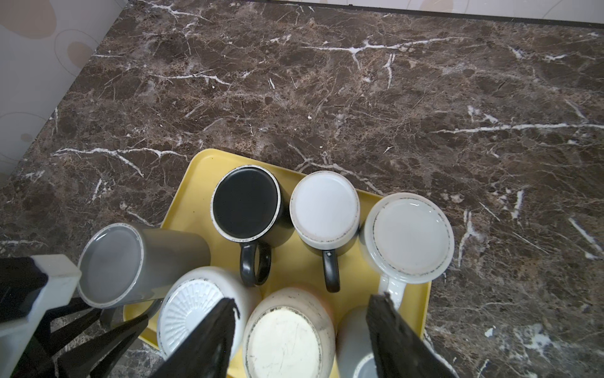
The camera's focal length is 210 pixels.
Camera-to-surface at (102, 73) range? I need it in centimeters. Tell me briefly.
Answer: The surface at (102, 73) sits about 47.8 centimetres away.
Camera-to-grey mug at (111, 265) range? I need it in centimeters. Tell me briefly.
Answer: The grey mug at (111, 265) sits about 21.2 centimetres away.
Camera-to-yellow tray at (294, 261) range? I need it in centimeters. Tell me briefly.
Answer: The yellow tray at (294, 261) sits about 29.1 centimetres away.
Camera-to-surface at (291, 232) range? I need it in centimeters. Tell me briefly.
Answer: The surface at (291, 232) sits about 28.7 centimetres away.
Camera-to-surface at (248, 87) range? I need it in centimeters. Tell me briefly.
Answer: The surface at (248, 87) sits about 39.9 centimetres away.
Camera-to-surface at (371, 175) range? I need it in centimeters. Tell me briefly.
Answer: The surface at (371, 175) sits about 31.3 centimetres away.
